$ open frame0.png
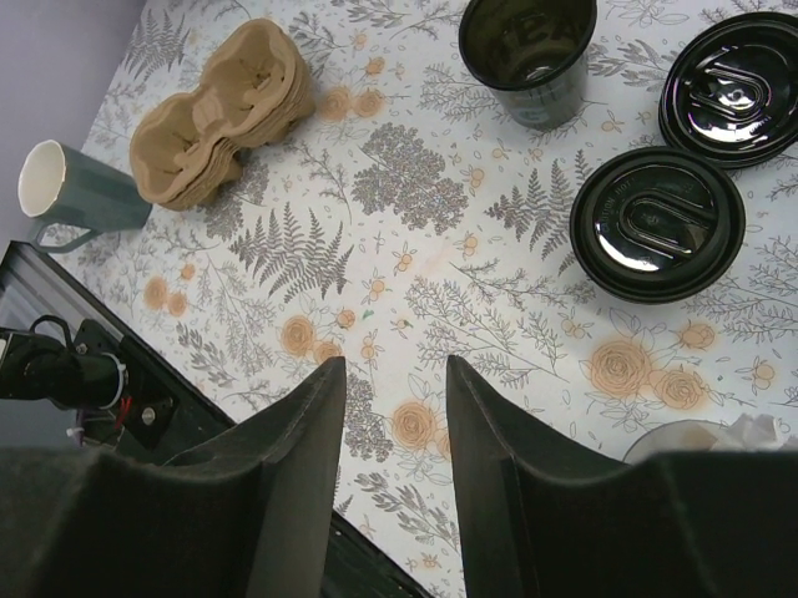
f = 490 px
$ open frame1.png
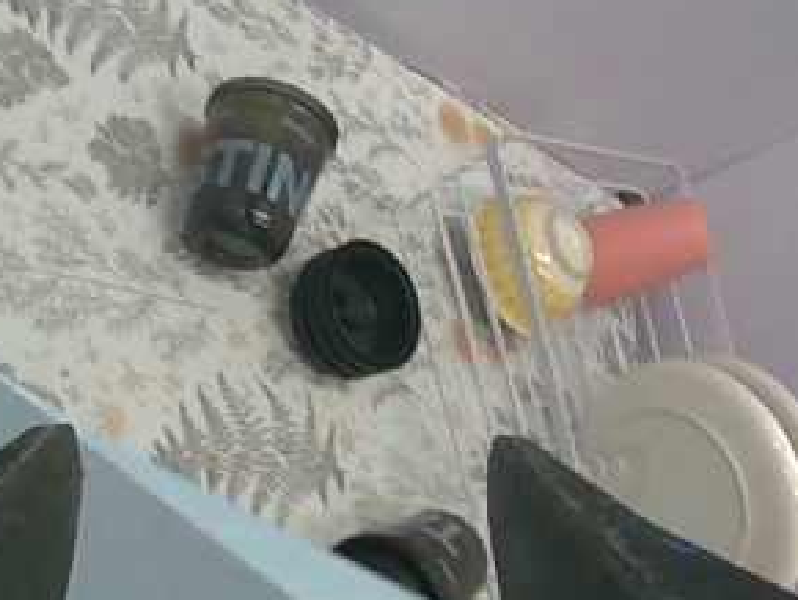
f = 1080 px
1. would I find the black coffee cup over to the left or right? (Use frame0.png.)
right
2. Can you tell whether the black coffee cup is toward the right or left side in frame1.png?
left
